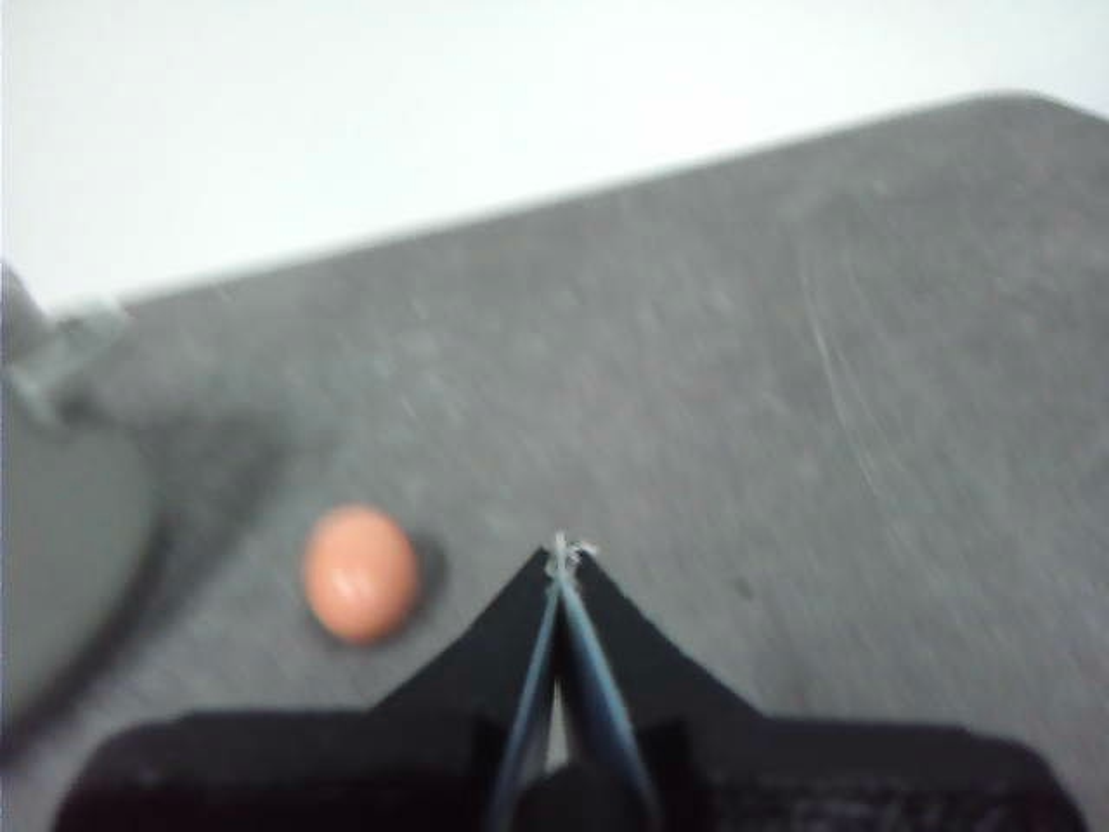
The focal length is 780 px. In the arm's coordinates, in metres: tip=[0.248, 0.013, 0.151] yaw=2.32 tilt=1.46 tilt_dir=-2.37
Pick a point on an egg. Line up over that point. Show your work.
Egg: pixel (361, 574)
Spot straight below the gripper: below the picture
Offset right in the picture ≈ -0.100 m
Offset up in the picture ≈ 0.133 m
Picture right, in the arm's axes = (cos(yaw), sin(yaw)) = (cos(2.32), sin(2.32)) = (-0.681, 0.732)
Picture up, in the arm's axes = (-sin(yaw), cos(yaw)) = (-0.732, -0.681)
Move = offset right × picture right + offset up × picture up = -0.100 × (-0.681, 0.732) + 0.133 × (-0.732, -0.681) = (-0.029, -0.164) m
Goal = tip + move = (0.248, 0.013) + (-0.029, -0.164) = (0.219, -0.151) m
Distance to move = √((-0.029)² + (-0.164)²) = 0.167 m
Lined up before moving (within 0.02 m)? 0.167 ≥ 0.02, so no
